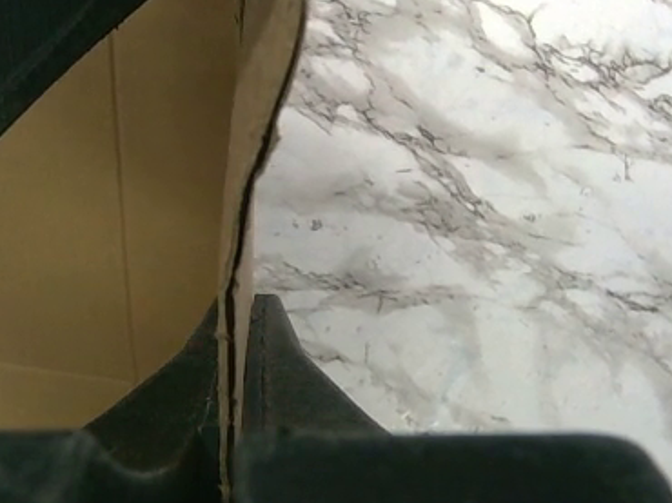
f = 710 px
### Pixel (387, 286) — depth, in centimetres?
43.3 centimetres

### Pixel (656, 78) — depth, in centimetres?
47.5 centimetres

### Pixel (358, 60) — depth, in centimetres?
47.0 centimetres

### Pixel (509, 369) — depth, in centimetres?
42.3 centimetres

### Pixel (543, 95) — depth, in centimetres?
46.9 centimetres

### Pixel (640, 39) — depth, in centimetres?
48.2 centimetres

